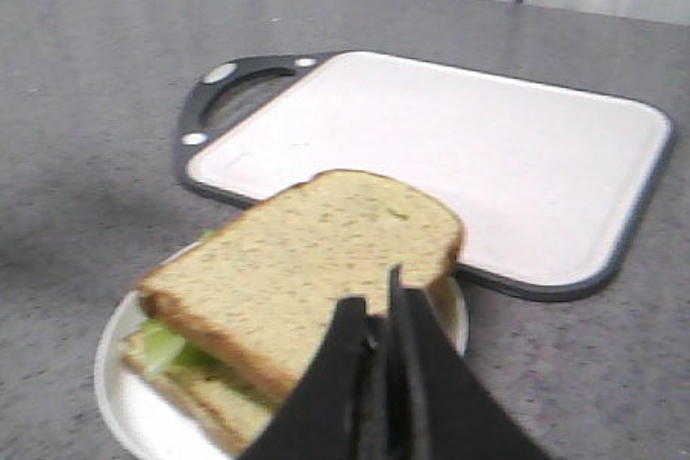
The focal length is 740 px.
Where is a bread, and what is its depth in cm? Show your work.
Position in the image: (255, 292)
Edge pixels: (195, 342), (445, 207)
Size in pixels = sqrt((445 - 195)^2 + (342 - 207)^2) = 284 px
Physical size: about 14.5 cm
Distance from the camera = focal length * physical size / size in pixels = 740 * 14.5 / 284 = 37.8 cm
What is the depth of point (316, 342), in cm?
31.8
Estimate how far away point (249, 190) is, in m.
0.515
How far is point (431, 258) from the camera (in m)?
0.362
